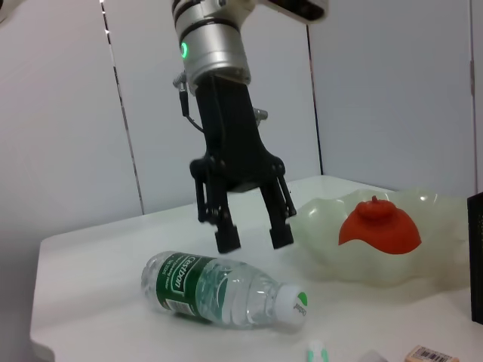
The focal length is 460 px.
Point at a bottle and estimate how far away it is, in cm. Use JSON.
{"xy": [229, 293], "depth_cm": 42.1}
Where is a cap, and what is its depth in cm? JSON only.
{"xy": [290, 299], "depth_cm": 39.4}
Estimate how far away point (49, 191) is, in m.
0.853
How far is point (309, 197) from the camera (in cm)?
86.9
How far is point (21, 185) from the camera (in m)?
0.822
